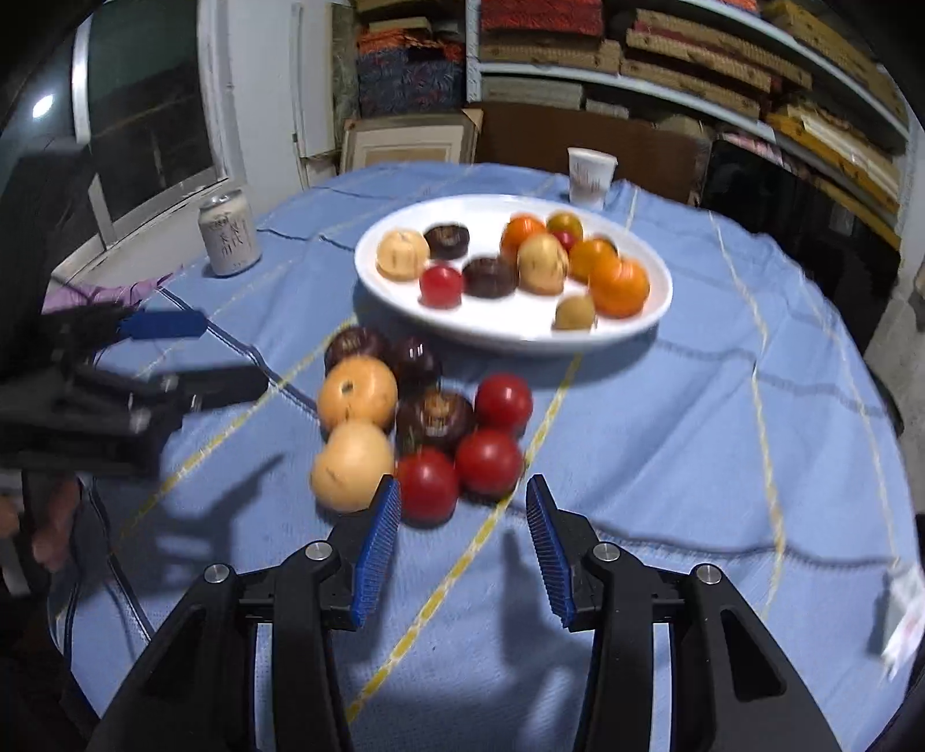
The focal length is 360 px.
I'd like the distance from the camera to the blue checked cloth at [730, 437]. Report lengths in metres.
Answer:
I'd estimate 0.179 m.
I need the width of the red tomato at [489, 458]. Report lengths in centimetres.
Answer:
I'd say 2.9 cm.
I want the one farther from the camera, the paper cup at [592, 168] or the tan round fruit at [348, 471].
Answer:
That's the paper cup.
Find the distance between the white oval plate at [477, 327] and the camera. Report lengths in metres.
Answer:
Maybe 0.184 m.
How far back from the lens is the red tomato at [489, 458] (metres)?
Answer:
Somewhere near 0.147 m.
